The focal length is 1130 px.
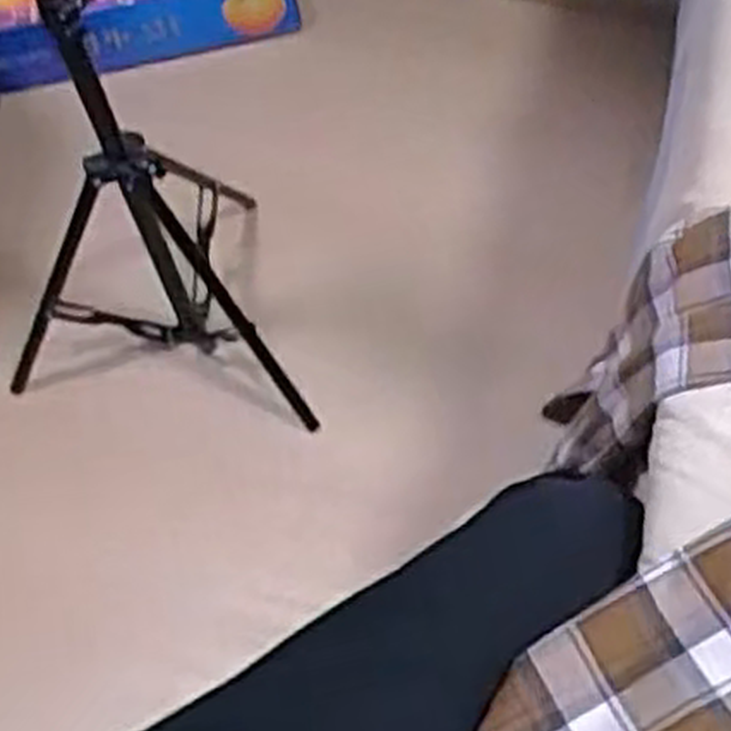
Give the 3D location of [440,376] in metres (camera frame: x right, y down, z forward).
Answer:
(0.089, 0.011, 1.311)

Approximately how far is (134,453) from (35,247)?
1.457ft

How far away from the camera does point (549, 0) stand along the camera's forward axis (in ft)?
5.275

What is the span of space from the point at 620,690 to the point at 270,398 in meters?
0.837

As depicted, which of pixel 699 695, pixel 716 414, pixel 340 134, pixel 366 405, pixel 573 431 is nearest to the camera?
pixel 699 695

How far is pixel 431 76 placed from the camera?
160.2cm

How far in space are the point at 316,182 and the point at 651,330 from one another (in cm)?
94.2

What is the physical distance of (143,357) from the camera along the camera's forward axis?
139.0 cm

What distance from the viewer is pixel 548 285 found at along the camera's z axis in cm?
141.6

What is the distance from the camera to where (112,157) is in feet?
3.685

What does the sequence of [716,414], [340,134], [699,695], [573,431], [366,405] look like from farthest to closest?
[340,134] → [366,405] → [573,431] → [716,414] → [699,695]

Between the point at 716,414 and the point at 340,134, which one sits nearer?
the point at 716,414

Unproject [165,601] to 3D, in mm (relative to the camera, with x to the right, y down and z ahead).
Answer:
(-196, 235, 1241)

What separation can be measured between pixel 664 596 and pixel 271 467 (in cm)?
79.4

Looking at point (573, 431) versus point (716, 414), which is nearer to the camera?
point (716, 414)

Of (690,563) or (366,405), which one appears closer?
(690,563)

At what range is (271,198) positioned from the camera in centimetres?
154.7

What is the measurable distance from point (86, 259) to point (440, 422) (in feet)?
1.820

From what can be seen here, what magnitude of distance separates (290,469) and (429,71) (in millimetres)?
643

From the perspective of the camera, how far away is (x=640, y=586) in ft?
1.801

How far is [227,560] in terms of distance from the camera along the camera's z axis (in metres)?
1.250

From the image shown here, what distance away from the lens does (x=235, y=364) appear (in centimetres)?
136.9

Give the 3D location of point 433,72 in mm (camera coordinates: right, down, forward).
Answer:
(98, -425, 1603)
